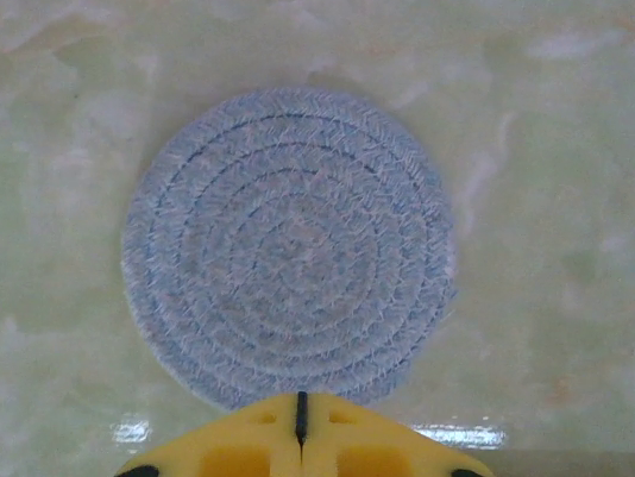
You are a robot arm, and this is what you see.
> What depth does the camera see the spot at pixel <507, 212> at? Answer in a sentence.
The spot at pixel <507, 212> sits about 0.157 metres away.
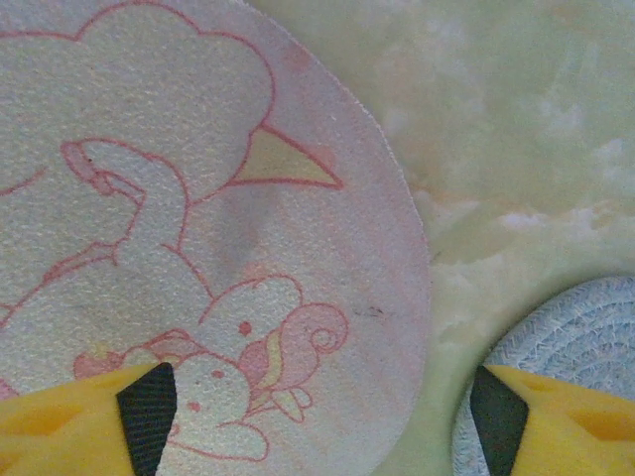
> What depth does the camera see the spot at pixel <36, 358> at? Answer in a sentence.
The spot at pixel <36, 358> sits about 0.091 metres away.
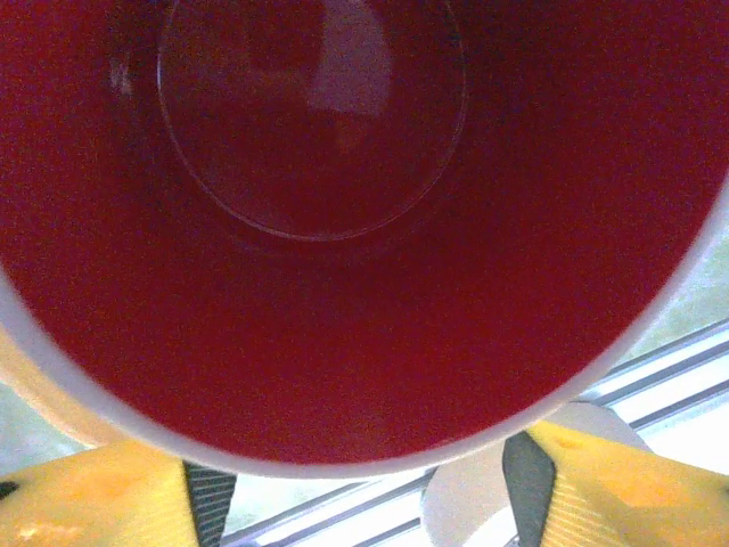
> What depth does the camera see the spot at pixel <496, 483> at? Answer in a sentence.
The spot at pixel <496, 483> sits about 0.178 metres away.
